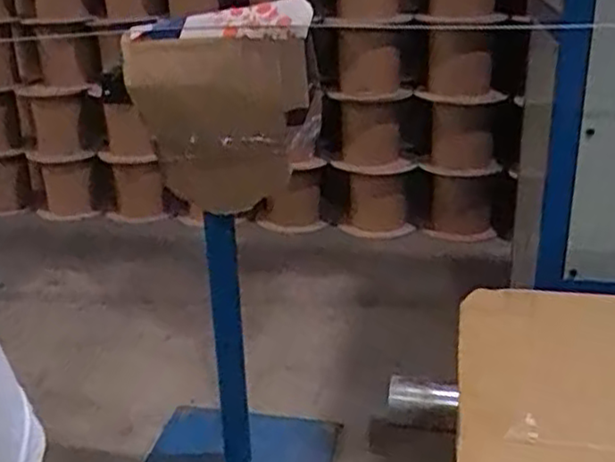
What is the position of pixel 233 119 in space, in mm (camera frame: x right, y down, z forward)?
(-146, -220, 1372)

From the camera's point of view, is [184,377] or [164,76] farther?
[184,377]

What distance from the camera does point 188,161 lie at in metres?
1.41

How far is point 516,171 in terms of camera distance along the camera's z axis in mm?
2618

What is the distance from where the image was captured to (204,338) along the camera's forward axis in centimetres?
237.6

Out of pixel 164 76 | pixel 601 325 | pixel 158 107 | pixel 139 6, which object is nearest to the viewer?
pixel 601 325

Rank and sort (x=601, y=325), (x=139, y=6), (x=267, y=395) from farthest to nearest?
(x=139, y=6), (x=267, y=395), (x=601, y=325)

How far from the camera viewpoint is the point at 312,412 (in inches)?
80.13

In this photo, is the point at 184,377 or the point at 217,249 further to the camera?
the point at 184,377

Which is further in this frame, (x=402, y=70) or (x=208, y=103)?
(x=402, y=70)

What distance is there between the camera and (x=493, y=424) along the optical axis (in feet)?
2.37

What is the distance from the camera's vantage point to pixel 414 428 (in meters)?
1.65

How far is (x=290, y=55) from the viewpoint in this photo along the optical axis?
4.156 feet

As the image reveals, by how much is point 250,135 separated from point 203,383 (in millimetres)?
1082

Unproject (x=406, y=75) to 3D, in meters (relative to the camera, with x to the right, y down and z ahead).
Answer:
(0.394, -0.620, 2.794)

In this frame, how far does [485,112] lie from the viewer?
267.1 centimetres

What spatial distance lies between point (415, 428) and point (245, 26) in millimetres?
987

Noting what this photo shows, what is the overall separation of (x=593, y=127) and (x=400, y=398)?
0.74 m

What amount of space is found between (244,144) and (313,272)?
1543 millimetres

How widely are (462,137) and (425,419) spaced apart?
5.044 ft

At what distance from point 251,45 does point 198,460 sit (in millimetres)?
1027

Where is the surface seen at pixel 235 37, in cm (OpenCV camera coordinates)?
(-13.3, -35.7, 128.3)

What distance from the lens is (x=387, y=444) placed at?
1.74m
